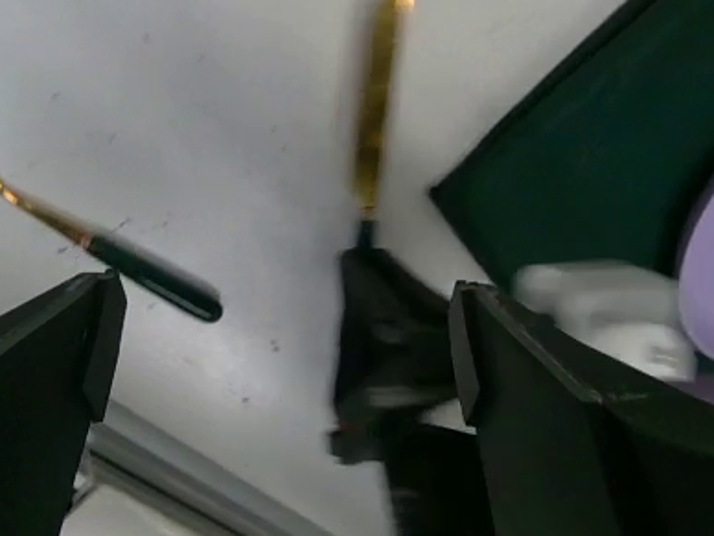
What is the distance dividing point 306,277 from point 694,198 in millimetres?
253

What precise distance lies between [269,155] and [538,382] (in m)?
0.283

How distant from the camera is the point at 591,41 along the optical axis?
15.51 inches

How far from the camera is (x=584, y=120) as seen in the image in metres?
0.408

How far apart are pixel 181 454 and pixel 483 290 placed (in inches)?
13.76

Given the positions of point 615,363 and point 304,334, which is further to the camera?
point 304,334

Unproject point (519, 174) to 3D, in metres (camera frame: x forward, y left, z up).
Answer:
(0.412, -0.091, 0.053)

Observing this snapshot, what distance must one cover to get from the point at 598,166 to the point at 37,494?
380 mm

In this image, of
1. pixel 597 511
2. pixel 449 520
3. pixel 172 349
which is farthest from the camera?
pixel 172 349

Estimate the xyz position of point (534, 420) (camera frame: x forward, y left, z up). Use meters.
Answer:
(0.105, -0.025, -0.021)

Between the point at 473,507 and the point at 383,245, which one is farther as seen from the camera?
the point at 383,245

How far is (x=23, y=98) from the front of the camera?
31.2cm

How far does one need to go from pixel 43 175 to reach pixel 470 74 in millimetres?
223

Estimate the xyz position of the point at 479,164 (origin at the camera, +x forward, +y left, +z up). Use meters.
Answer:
(0.401, -0.067, 0.057)

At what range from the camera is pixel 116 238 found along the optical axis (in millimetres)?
361

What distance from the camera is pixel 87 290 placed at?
0.135 meters

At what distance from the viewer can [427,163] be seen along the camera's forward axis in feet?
1.312

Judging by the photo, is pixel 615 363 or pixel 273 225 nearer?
pixel 615 363

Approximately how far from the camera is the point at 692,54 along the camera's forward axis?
41.3 cm

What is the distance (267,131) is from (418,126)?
0.083 m

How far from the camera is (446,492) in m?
0.257

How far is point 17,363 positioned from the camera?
0.104 metres

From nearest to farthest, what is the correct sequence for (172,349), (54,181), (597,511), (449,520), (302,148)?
1. (597,511)
2. (449,520)
3. (54,181)
4. (302,148)
5. (172,349)
